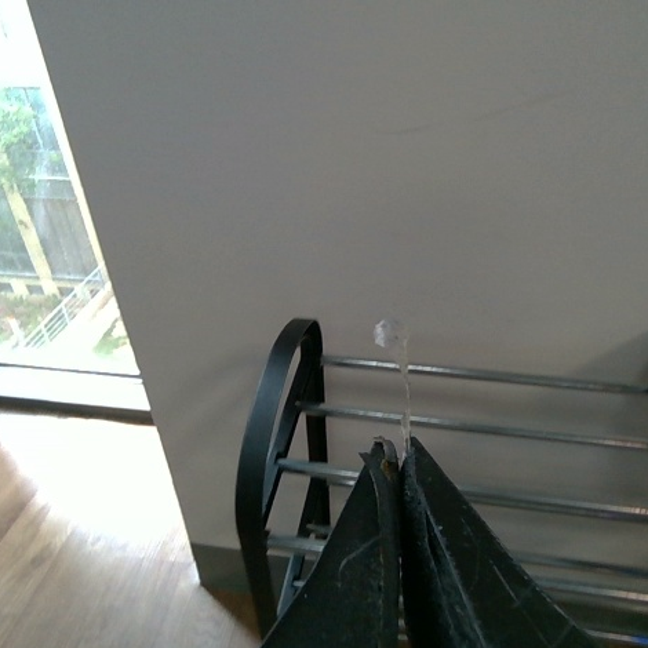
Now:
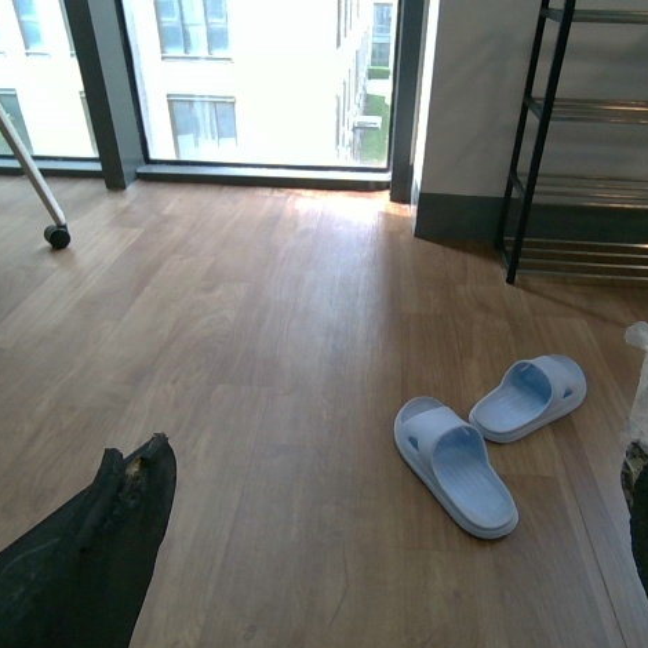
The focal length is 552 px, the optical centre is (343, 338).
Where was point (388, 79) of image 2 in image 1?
hidden
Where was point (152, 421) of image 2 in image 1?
hidden
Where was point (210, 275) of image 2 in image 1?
hidden
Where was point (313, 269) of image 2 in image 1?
hidden
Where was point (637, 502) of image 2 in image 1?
on the gripper
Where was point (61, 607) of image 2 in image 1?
on the gripper
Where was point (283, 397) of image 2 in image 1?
hidden
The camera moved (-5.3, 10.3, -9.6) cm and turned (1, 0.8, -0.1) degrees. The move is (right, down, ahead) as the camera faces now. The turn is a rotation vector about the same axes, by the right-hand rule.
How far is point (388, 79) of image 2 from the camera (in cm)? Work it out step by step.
In image 1: hidden, so can't triangulate
Estimated depth ≈ 169.6 cm
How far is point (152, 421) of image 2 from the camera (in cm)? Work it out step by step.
In image 1: hidden, so can't triangulate
Estimated depth ≈ 83.2 cm
